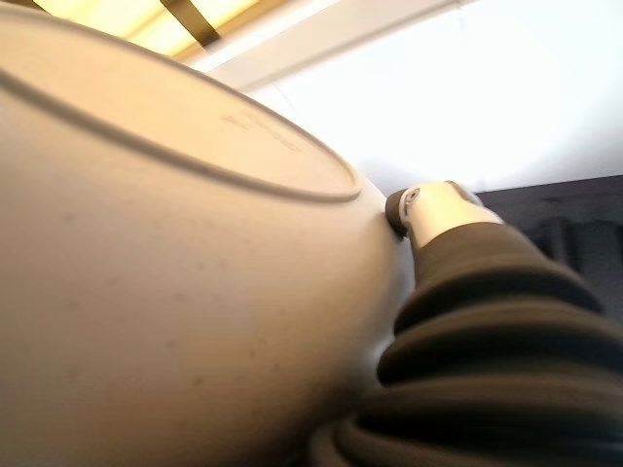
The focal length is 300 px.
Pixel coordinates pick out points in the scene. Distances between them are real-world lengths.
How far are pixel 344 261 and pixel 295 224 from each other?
0.017 metres

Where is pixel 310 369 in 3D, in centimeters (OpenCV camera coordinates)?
(0.1, 3.0, 6.7)

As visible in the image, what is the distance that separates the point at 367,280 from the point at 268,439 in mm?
45

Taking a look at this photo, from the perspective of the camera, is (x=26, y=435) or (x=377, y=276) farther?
(x=377, y=276)

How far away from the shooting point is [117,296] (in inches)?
2.03

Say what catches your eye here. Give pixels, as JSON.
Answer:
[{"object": "dark ribbed cover", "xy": [487, 369]}]

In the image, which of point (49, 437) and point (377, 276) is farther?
point (377, 276)

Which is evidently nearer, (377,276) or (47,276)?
(47,276)

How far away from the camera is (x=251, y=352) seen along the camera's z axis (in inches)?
2.39

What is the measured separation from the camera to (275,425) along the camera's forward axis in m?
0.063

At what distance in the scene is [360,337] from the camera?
0.077 meters

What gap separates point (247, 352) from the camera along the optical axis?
0.198 feet

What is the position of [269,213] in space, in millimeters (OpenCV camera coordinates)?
(-9, -6, 73)

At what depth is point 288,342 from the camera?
2.57 inches

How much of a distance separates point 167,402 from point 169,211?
3.5cm

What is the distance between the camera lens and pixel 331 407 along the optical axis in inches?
2.78

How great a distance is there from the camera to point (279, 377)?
0.063 m
